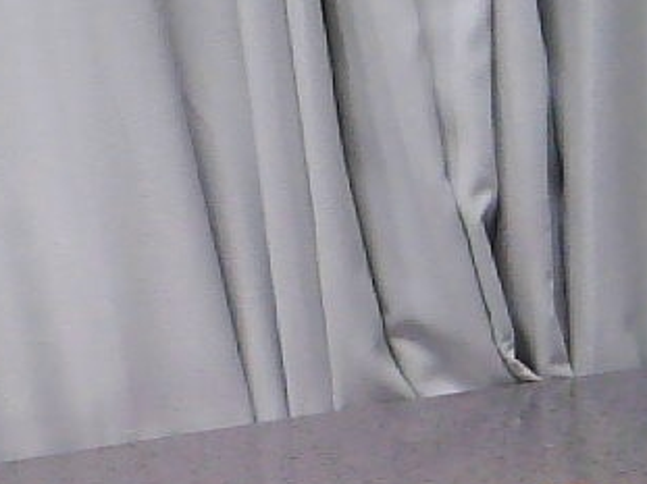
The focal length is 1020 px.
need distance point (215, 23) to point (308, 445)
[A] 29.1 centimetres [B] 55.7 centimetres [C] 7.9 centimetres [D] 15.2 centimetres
[A]
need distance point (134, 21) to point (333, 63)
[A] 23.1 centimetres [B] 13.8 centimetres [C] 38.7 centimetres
[B]
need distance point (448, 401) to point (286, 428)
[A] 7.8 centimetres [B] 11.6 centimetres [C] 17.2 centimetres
[B]
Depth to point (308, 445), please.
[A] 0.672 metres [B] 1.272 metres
[A]
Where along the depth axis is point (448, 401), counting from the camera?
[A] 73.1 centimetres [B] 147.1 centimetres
[A]
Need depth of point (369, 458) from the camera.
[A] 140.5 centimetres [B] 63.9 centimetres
[B]
